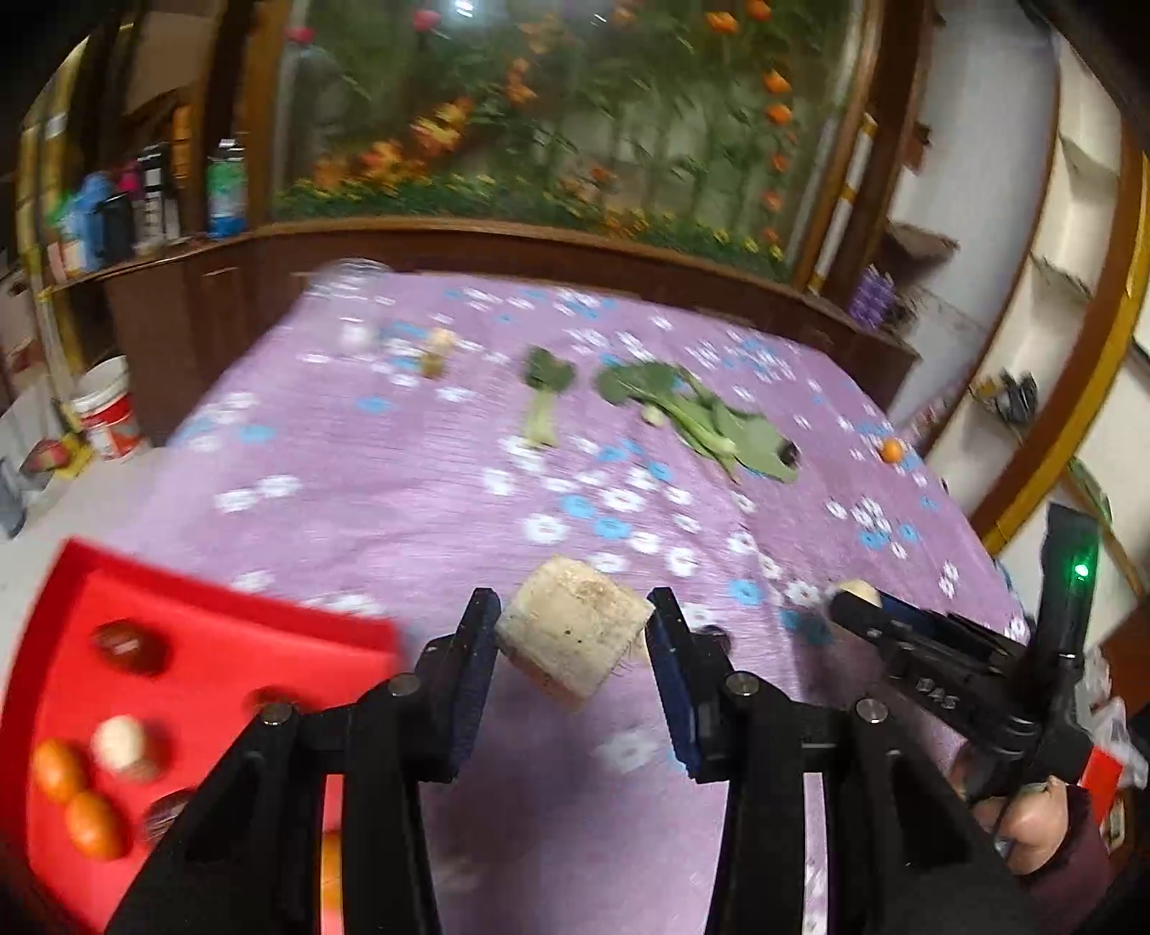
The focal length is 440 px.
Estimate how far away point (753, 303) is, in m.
1.300
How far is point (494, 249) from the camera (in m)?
1.101
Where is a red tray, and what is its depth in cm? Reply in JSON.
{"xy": [237, 626], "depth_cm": 17.1}
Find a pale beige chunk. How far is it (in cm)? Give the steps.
Position in the image: (572, 637)
Endpoints: (516, 591), (627, 657)
Apparent size = sqrt((627 - 516)^2 + (657 - 591)^2) = 129 px
Real size ≈ 3.1 cm
Depth = focal length * real size / apparent size = 440 * 3.1 / 129 = 10.6 cm
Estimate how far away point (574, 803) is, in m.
0.160
